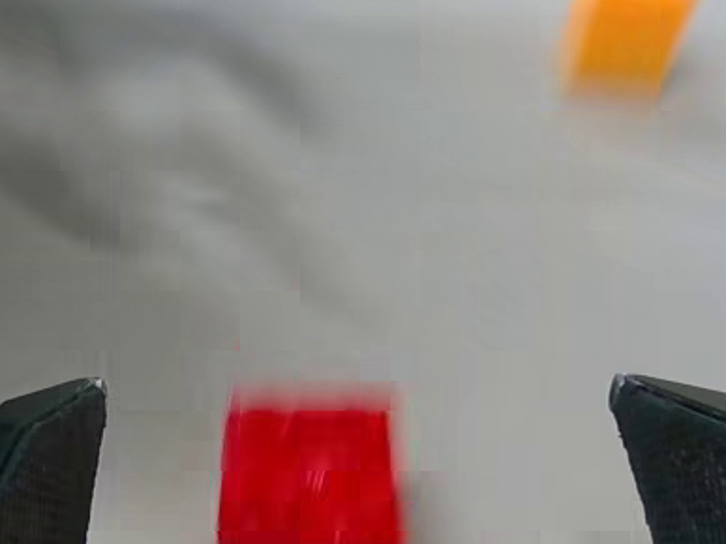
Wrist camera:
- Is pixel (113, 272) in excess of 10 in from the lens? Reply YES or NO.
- NO.
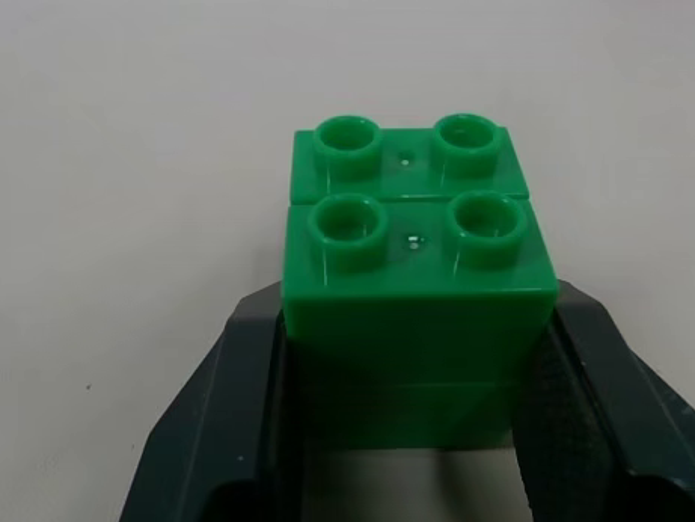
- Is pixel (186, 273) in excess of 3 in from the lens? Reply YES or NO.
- YES.
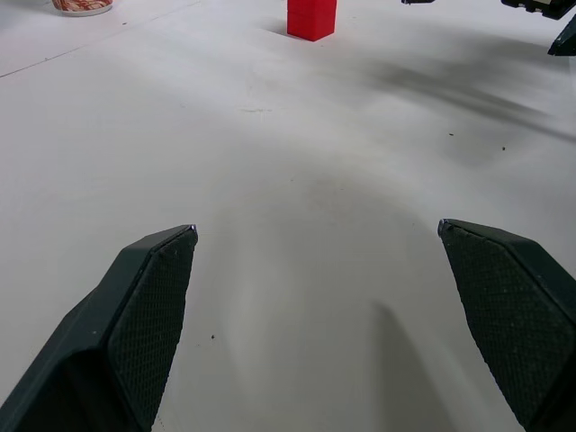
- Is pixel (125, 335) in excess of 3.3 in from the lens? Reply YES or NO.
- NO.
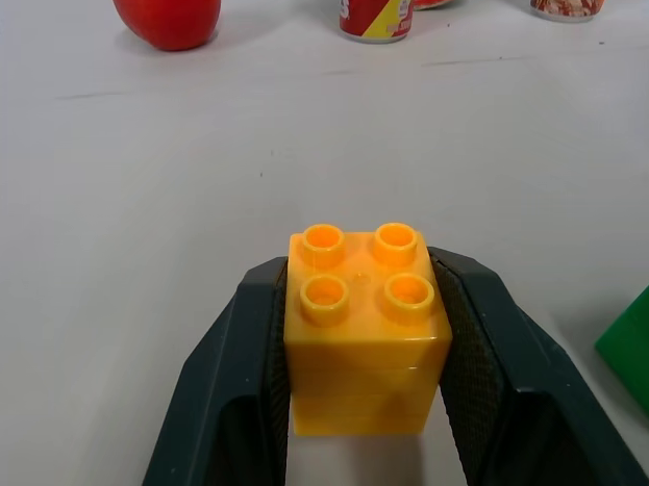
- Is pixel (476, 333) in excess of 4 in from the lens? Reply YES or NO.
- NO.
